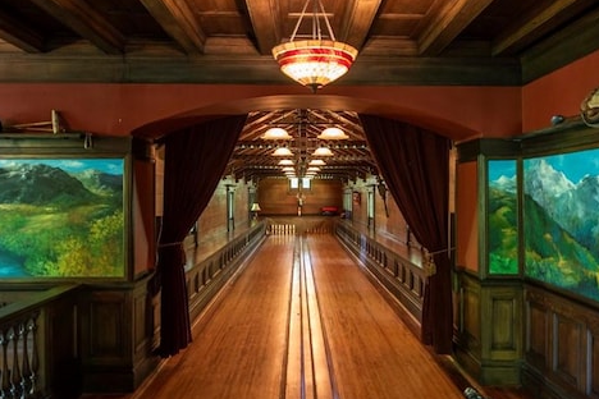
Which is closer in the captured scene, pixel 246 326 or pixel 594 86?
pixel 594 86

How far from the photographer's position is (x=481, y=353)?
4504 mm

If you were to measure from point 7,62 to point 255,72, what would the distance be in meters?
2.22

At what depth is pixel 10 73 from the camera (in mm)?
4445

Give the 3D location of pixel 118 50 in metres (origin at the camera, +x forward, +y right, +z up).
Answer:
(4.41, -1.63, 1.35)

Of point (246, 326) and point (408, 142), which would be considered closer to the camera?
point (408, 142)

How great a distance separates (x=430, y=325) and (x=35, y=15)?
475cm

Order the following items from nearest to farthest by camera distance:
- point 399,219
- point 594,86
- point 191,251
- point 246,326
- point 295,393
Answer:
point 594,86 → point 295,393 → point 246,326 → point 191,251 → point 399,219

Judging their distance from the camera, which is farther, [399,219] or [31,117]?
[399,219]

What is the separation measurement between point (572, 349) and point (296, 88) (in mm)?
3159

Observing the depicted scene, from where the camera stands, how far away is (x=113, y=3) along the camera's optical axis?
3.55m

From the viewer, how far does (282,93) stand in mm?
4521

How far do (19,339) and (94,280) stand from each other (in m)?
0.75

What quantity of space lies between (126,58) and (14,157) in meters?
1.33

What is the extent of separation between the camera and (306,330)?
244 inches

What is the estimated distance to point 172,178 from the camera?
530 centimetres

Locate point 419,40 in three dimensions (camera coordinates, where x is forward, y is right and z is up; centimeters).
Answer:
(428, 107, 143)

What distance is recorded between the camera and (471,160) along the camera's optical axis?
469 centimetres

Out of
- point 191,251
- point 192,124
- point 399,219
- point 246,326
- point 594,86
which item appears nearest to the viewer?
point 594,86

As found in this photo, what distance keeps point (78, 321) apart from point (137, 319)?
0.49m

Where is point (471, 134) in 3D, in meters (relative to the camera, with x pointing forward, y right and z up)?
(4.66, 1.68, 0.63)

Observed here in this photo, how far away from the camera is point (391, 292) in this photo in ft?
27.3

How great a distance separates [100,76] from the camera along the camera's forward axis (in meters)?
4.49
